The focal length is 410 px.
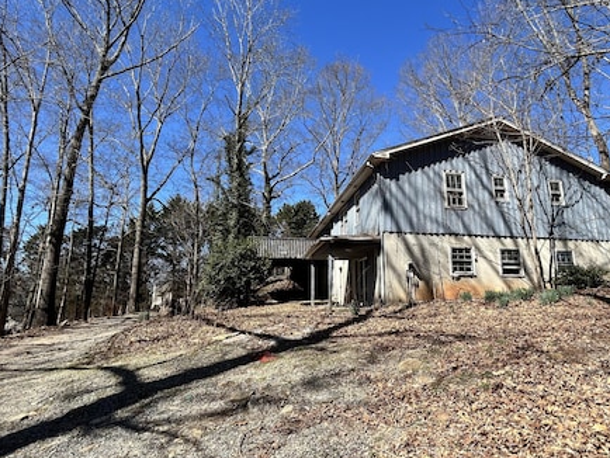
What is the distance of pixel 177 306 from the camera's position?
56.2 ft

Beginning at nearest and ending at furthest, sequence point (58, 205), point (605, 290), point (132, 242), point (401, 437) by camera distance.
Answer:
point (401, 437), point (605, 290), point (58, 205), point (132, 242)

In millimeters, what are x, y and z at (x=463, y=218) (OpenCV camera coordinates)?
(5681, -375, 14169)

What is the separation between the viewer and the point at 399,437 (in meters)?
3.85

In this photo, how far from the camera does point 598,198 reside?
49.6 ft

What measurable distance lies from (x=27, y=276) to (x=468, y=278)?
31.0m

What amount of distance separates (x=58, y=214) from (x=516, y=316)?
1413 centimetres

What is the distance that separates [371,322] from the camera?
9.86 metres

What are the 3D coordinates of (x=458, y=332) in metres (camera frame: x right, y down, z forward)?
(3.02, 2.01, 7.76)

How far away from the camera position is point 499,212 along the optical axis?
14420mm

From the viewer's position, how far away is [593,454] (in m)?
3.12

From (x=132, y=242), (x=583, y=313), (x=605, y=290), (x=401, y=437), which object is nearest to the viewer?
(x=401, y=437)

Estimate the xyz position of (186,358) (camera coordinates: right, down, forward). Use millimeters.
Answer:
(-2165, 2411, 7825)

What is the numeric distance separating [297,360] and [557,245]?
474 inches

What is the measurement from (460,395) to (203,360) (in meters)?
4.74

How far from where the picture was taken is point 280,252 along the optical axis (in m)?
21.2

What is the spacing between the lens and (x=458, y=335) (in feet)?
24.6

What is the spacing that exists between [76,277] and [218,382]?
3072cm

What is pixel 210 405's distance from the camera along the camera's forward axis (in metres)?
5.34

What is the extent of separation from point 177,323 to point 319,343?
5671 mm

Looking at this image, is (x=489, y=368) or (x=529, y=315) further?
(x=529, y=315)

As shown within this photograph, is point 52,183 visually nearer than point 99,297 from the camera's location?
Yes

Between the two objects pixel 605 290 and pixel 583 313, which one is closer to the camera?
pixel 583 313
